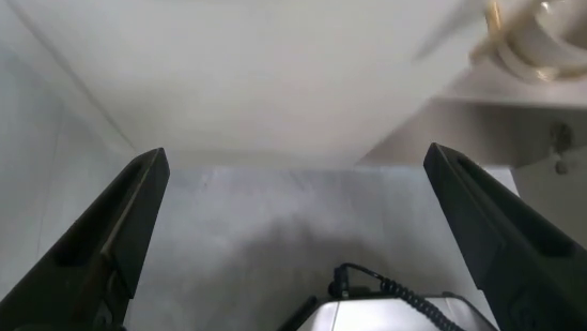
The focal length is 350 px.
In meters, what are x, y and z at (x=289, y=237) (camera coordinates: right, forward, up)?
(-0.010, 0.772, -0.159)

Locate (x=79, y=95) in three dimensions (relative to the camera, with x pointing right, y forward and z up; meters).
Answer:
(-0.236, 0.370, 0.077)

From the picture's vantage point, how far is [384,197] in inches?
32.90

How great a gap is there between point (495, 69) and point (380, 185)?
422 millimetres

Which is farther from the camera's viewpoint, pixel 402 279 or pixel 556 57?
pixel 402 279

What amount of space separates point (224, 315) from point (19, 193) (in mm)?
509

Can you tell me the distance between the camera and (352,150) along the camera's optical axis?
59.4cm

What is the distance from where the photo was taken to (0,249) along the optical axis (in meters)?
0.275

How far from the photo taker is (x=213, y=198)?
759 millimetres

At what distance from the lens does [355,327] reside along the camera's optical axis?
1.719 feet

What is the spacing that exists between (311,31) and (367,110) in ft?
0.575

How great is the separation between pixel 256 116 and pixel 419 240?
1.848ft

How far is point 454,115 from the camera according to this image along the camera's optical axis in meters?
0.748

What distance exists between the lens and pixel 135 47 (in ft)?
0.987

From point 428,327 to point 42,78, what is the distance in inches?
23.59

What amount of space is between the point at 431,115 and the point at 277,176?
35.3 centimetres

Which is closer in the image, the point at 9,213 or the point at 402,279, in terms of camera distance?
the point at 9,213

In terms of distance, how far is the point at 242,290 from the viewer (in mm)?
726

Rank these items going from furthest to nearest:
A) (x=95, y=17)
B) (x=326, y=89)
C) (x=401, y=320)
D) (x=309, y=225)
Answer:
1. (x=309, y=225)
2. (x=401, y=320)
3. (x=326, y=89)
4. (x=95, y=17)

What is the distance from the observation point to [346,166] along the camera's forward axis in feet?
2.297

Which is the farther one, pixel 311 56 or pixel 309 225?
pixel 309 225

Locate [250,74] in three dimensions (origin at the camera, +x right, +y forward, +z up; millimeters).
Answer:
(-43, 350, 91)

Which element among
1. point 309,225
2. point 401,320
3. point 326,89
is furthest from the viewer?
point 309,225
